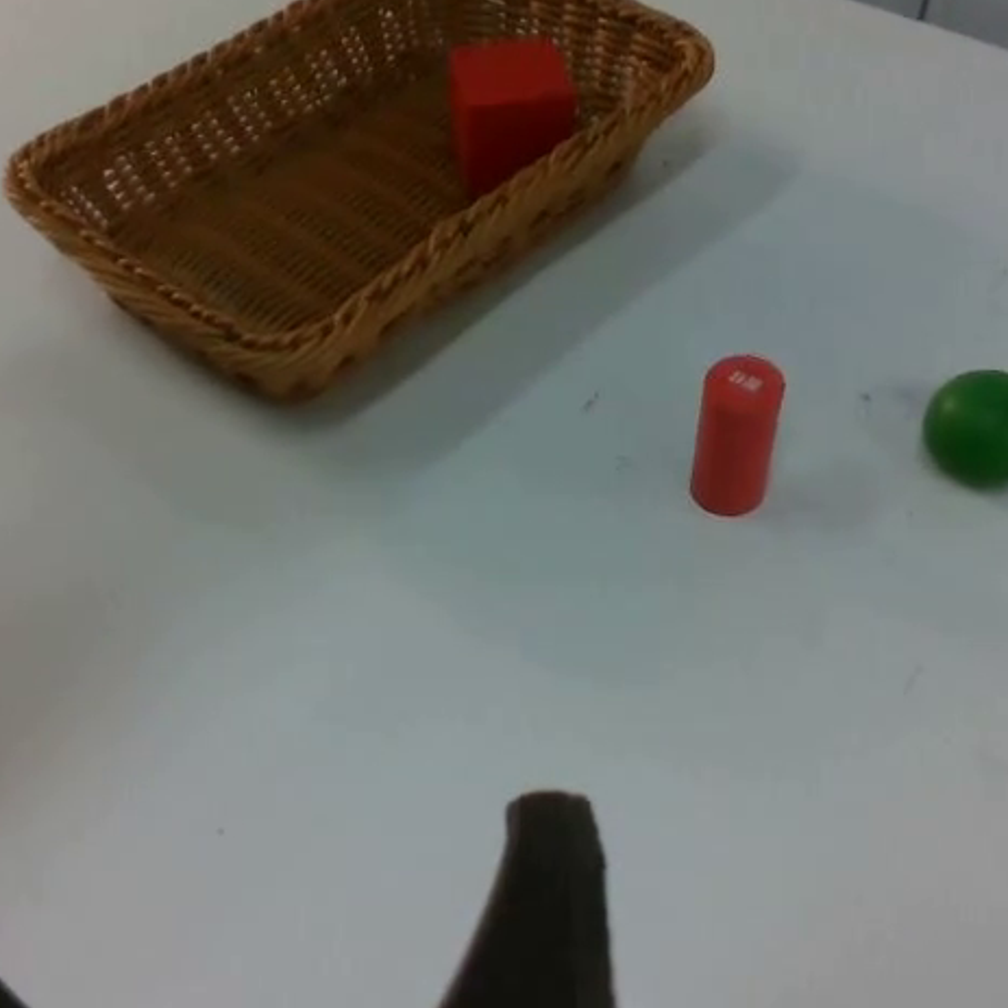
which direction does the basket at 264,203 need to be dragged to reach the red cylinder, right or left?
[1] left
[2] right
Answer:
[2] right
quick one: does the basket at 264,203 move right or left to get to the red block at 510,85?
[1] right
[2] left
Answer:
[1] right
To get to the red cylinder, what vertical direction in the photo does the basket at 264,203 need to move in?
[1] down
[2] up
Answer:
[1] down
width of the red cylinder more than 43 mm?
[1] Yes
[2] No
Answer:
[2] No
